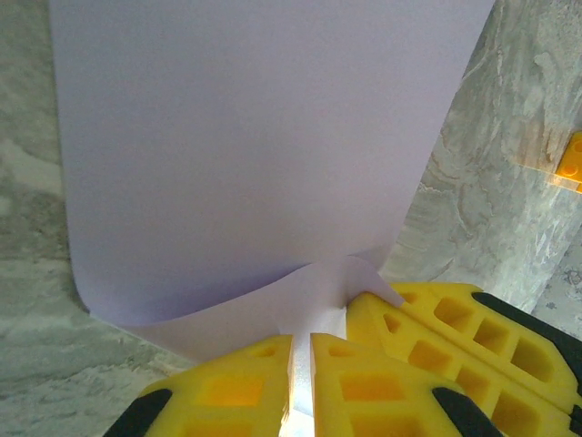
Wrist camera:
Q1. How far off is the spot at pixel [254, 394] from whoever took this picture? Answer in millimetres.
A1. 71 mm.

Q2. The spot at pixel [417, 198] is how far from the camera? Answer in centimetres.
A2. 13.0 cm.

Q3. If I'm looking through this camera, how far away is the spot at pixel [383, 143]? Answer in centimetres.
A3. 10.1 cm.

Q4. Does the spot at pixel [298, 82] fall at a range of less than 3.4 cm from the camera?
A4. No.

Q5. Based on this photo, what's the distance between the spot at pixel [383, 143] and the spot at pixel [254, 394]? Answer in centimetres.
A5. 7.2 cm.

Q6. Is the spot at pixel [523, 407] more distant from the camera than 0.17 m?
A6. No.

